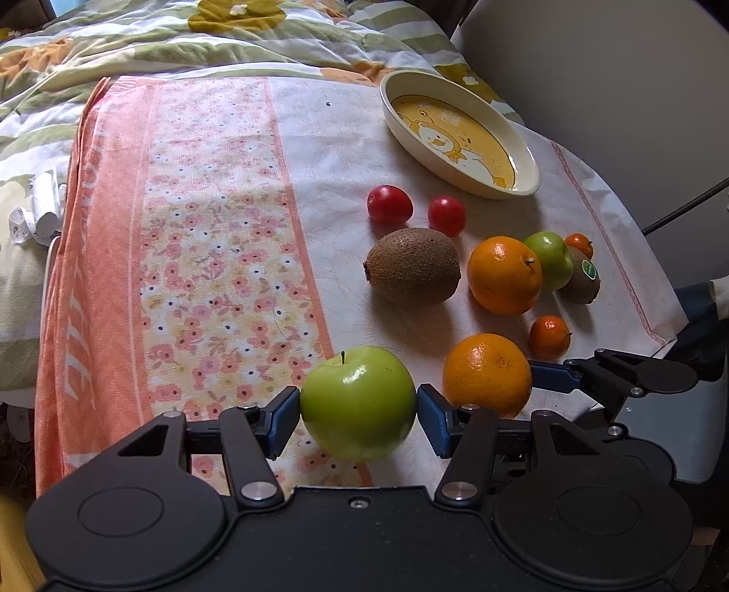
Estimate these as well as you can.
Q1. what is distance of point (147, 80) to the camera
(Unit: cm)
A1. 24.4

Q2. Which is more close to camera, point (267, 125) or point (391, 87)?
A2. point (267, 125)

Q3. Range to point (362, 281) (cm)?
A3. 22.4

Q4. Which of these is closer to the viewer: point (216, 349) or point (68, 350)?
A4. point (68, 350)

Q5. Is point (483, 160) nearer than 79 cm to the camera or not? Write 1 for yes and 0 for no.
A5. 1

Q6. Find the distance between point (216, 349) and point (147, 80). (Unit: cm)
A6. 31.8

